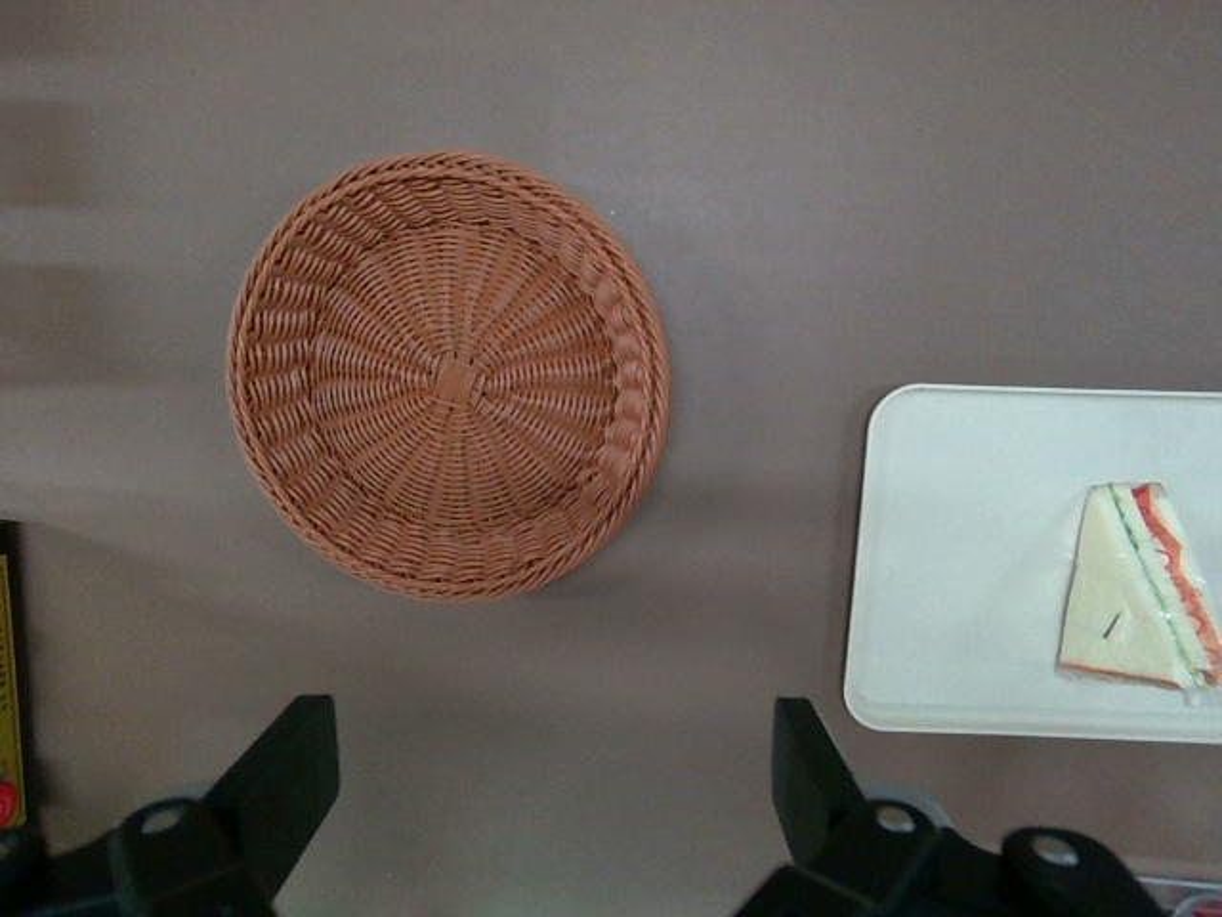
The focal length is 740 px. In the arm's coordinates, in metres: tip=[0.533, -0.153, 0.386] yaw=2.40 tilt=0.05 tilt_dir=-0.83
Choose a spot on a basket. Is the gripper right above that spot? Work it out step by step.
Basket: at (447, 371)
Where the gripper would land: (619, 464)
Error right in the picture ≈ -0.122 m
Error up in the picture ≈ 0.062 m
Picture right, in the arm's axes = (cos(yaw), sin(yaw)) = (cos(2.40), sin(2.40)) = (-0.737, 0.675)
Picture up, in the arm's axes = (-sin(yaw), cos(yaw)) = (-0.675, -0.737)
Move = error right * picture right + error up * picture up = -0.122 * (-0.737, 0.675) + 0.062 * (-0.675, -0.737) = (0.048, -0.128) m
Target = tip + move = (0.533, -0.153) + (0.048, -0.128) = (0.581, -0.281) m
Distance to move = sqrt(0.048^2 + (-0.128)^2) = 0.137 m
Lined up (within 0.02 m)? 0.137 >= 0.02, so no
